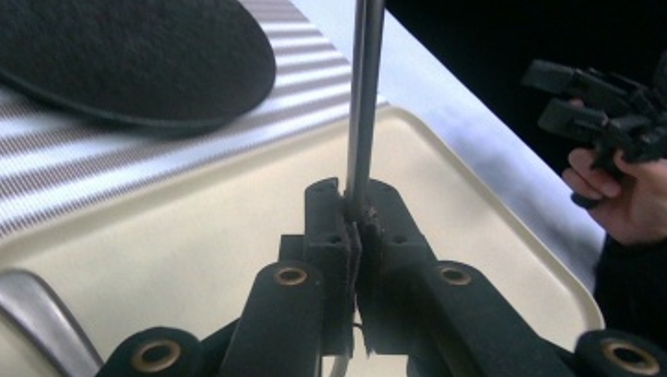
The distance from the camera to the tray at pixel (196,218) is 0.21 m.
As far as I can tell, the surface at (594,12) is 0.96 m from the camera.
Going straight from the tray at pixel (196,218) to the surface at (224,36) covers 0.17 m.
Relative to the camera, the surface at (67,366) sits at a depth of 0.14 m.
Looking at the surface at (176,309) and the surface at (656,324), the camera sits closer to the surface at (176,309).
Of the surface at (228,137) and the surface at (78,115), the one nearer the lens is the surface at (78,115).
The real-world distance between the surface at (656,324) and the surface at (78,115) is approximately 0.50 m.
The surface at (224,36) is at a depth of 0.31 m.
